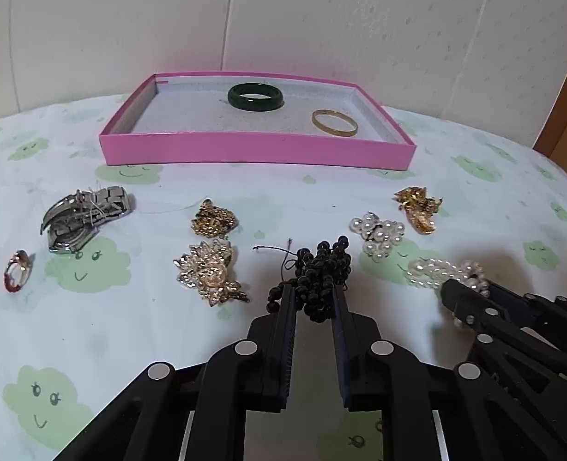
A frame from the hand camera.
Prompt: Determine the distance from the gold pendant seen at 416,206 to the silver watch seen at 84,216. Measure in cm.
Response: 25.2

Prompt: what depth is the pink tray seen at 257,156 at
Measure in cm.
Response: 23.5

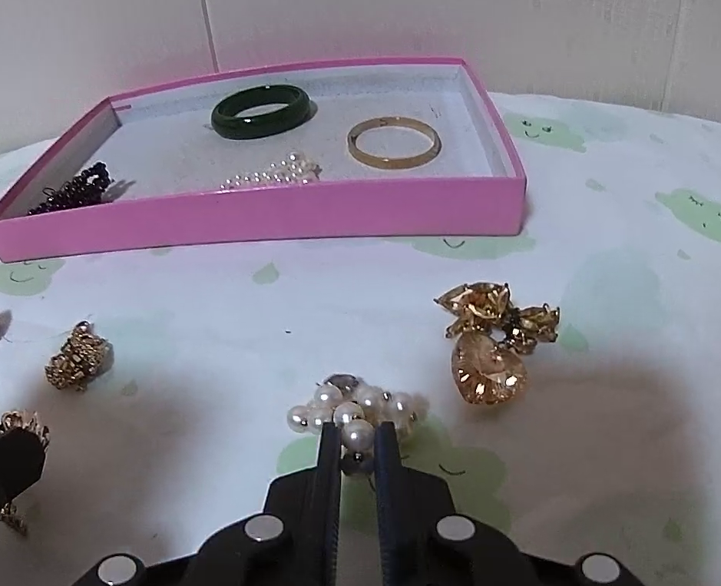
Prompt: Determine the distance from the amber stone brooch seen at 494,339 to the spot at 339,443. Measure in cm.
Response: 7.5

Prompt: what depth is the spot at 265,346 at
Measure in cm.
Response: 16.9

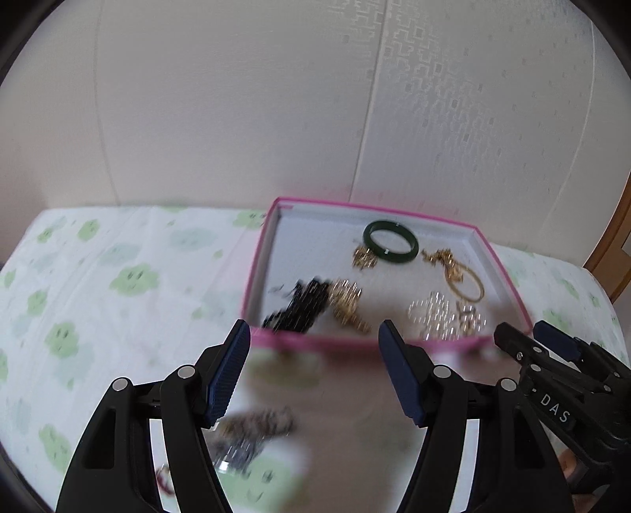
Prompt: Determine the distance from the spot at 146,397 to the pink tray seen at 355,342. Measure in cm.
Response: 13.6

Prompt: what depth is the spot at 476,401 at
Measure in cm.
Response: 6.0

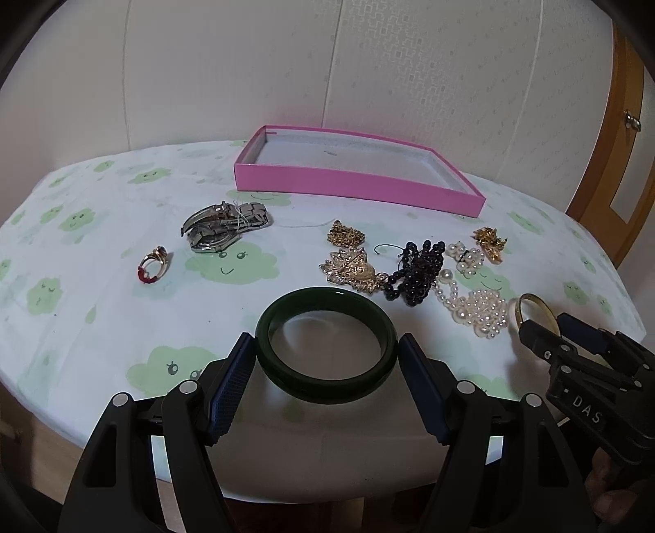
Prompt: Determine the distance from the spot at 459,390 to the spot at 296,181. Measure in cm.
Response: 22.8

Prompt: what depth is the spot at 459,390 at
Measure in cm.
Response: 6.9

